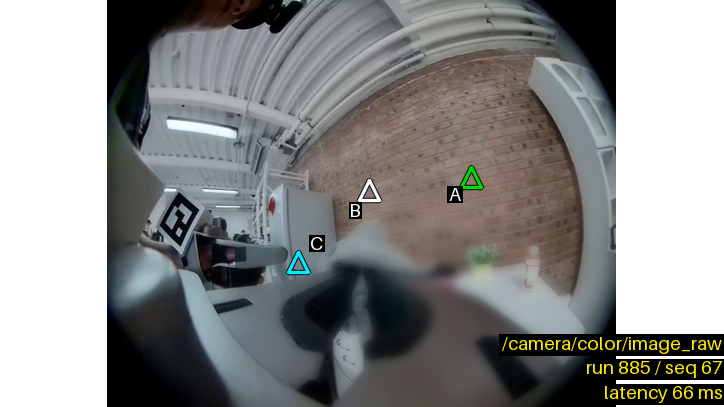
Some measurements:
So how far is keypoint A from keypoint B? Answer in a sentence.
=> Going straight from keypoint A to keypoint B covers 30.6 in.
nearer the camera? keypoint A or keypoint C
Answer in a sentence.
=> From the camera's viewpoint, the closer of keypoint A and keypoint C is keypoint A.
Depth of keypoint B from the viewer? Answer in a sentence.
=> From the look of it, keypoint B is 41.7 in from the camera.
